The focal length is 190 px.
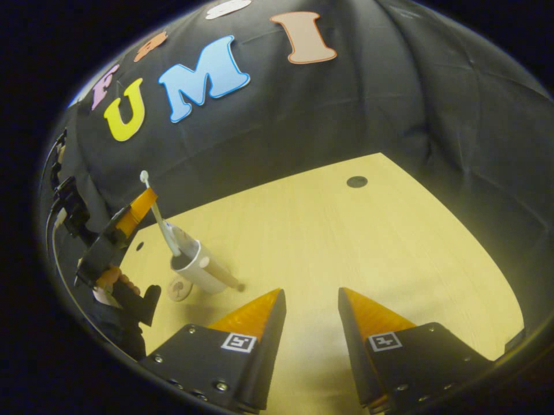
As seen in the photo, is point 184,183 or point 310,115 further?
point 184,183

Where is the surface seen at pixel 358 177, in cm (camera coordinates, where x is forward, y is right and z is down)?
(46.9, 22.3, -9.8)

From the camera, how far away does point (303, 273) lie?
0.981 feet

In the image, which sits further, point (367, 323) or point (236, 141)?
point (236, 141)

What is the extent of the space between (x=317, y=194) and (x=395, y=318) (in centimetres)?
41.3

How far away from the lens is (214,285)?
30.9 centimetres

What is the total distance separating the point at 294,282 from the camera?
0.29m

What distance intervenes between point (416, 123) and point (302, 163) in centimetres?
46.1

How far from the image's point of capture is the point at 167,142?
61.2 centimetres

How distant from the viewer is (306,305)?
0.25 metres

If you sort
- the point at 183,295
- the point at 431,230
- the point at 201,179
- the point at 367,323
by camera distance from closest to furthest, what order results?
the point at 367,323 → the point at 431,230 → the point at 183,295 → the point at 201,179

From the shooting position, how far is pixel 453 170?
37.5 centimetres

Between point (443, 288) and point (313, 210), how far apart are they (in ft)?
1.08

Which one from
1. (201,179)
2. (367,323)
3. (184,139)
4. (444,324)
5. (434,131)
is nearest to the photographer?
(367,323)

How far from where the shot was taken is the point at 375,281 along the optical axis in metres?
0.23

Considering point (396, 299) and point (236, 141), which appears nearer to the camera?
point (396, 299)

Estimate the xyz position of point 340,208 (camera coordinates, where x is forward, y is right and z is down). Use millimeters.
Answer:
(395, 142, 2)

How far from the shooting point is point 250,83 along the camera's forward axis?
460mm

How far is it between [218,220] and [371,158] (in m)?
0.54

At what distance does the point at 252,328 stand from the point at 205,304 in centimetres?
30.1

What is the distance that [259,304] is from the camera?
11.9 centimetres

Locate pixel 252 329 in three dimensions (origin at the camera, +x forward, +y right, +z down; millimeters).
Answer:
(86, -19, 79)

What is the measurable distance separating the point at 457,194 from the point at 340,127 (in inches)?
18.68
